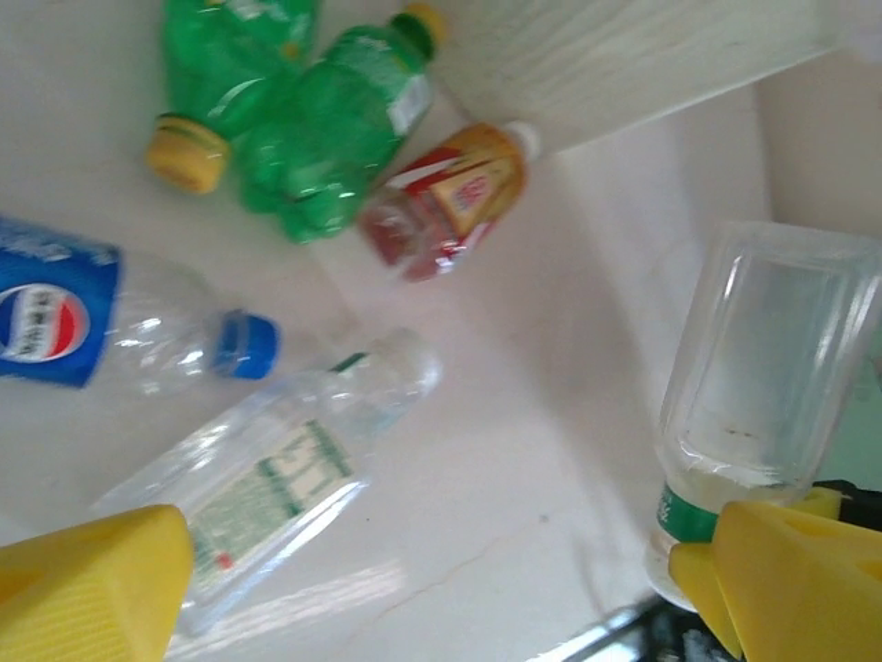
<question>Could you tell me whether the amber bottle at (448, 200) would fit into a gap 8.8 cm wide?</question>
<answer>Yes.</answer>
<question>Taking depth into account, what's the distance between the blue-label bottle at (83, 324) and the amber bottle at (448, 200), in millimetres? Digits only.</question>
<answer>175</answer>
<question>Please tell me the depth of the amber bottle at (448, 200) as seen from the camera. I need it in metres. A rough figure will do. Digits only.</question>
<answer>0.28</answer>
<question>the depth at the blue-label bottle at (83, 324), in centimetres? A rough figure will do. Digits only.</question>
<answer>18</answer>
